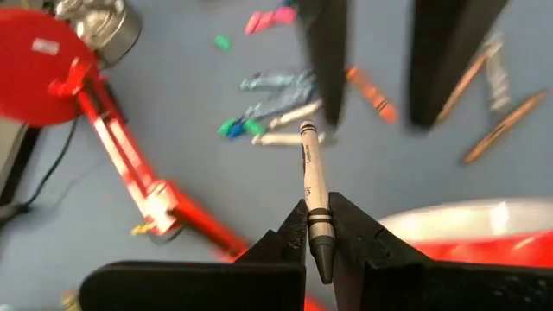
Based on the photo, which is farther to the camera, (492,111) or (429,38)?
(492,111)

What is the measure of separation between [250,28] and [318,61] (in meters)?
0.329

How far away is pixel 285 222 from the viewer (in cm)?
7.9

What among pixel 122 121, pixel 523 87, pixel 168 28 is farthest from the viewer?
pixel 168 28

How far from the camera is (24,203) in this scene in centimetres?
37.4

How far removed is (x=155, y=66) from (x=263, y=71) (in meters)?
0.181

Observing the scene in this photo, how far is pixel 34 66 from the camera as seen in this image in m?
0.350

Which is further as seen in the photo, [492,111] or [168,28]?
[168,28]

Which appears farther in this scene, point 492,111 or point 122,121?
point 122,121

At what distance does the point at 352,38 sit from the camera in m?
0.326

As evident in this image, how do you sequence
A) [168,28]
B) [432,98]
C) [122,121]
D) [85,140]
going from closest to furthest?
[432,98], [122,121], [85,140], [168,28]

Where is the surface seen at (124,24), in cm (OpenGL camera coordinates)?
(-24.2, 20.9, -43.4)

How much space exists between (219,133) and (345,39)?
10.59 inches

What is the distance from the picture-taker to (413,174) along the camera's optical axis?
25.4 cm

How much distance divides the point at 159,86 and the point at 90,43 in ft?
0.462

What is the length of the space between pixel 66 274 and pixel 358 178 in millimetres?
356

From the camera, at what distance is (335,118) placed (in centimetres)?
9.5

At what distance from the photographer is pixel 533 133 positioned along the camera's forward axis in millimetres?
237

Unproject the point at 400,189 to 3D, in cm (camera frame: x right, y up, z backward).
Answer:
(11.0, -2.9, -25.3)

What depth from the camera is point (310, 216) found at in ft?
0.292

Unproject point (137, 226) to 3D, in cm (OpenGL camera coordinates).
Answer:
(-16.4, -8.0, -32.3)

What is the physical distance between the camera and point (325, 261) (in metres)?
0.081

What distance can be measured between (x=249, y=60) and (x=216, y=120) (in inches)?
3.62
